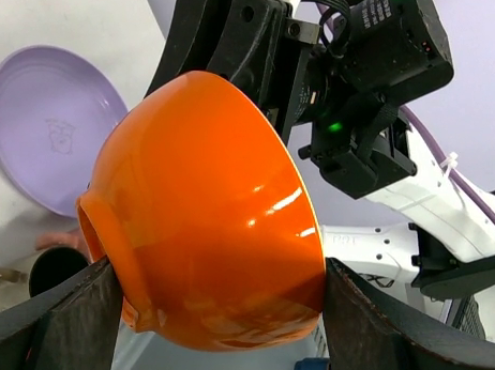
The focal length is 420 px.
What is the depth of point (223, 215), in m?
0.122
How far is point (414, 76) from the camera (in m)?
0.256
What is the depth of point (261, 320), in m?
0.133
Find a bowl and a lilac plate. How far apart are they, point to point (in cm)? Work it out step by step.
Bowl: at (195, 204), depth ≈ 12.3 cm
Lilac plate: at (53, 108), depth ≈ 48.4 cm
Difference across the image ≈ 23.7 cm
Depth difference = 48.4 - 12.3 = 36.1 cm
Total distance = √(difference across the image² + depth difference²) = √(23.7² + 36.1²) = 43.2 cm
